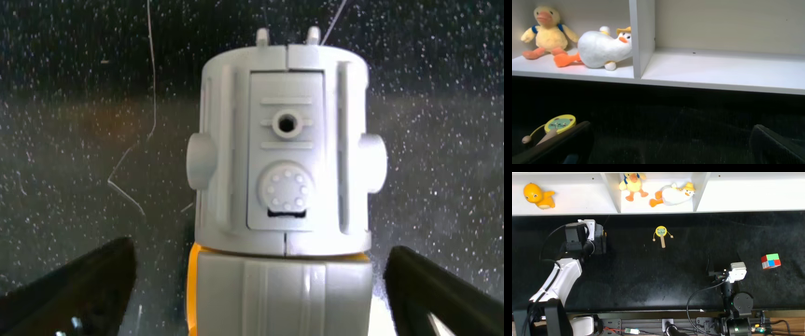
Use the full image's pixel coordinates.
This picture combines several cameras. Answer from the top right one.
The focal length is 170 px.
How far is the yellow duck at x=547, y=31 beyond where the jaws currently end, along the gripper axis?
30.5 cm more.
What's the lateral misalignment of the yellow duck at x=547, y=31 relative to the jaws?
29.8 cm to the left, roughly.
